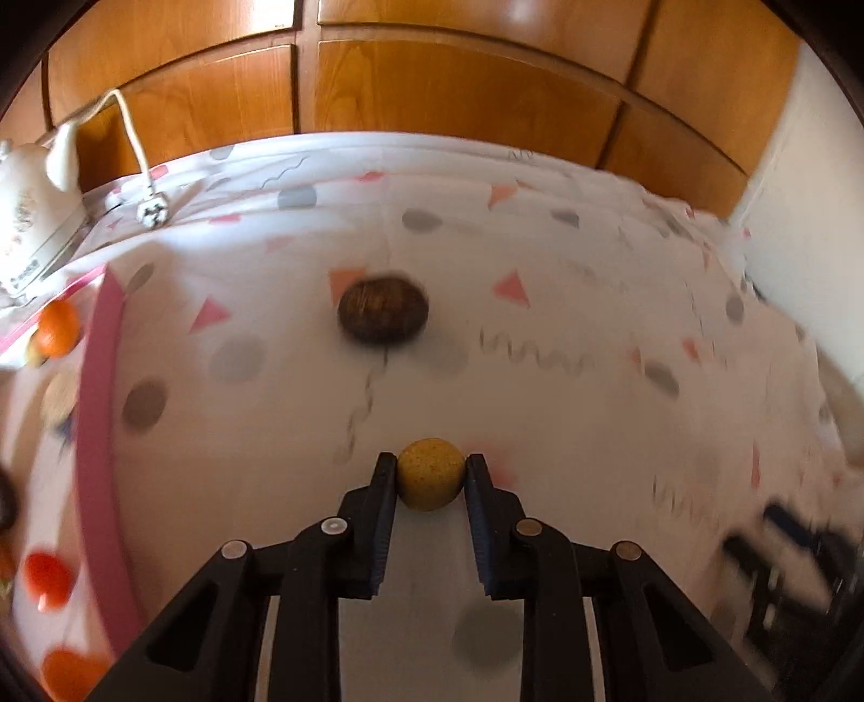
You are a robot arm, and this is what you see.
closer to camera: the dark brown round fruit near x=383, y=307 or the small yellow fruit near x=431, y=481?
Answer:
The small yellow fruit.
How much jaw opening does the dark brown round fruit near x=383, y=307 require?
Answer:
44 mm.
